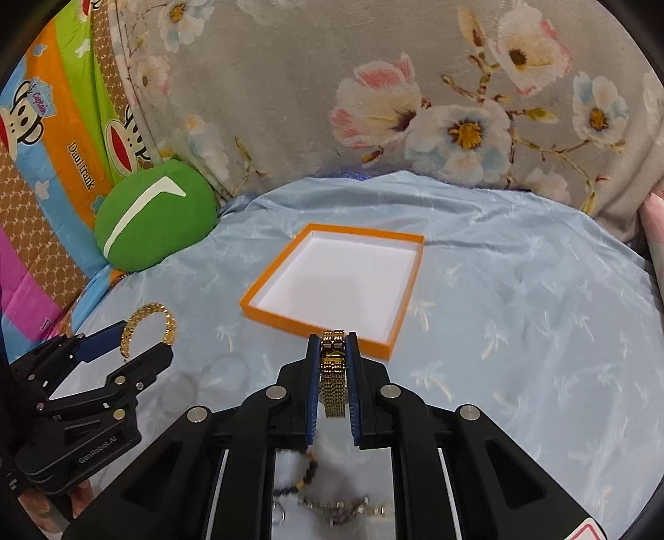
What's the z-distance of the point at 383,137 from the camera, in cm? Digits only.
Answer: 43.4
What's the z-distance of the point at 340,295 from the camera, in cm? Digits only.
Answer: 35.4
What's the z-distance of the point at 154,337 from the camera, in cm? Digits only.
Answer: 33.5
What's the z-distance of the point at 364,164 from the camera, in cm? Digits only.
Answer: 49.4
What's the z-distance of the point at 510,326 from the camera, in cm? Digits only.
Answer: 26.0
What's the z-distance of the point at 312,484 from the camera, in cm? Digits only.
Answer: 17.3
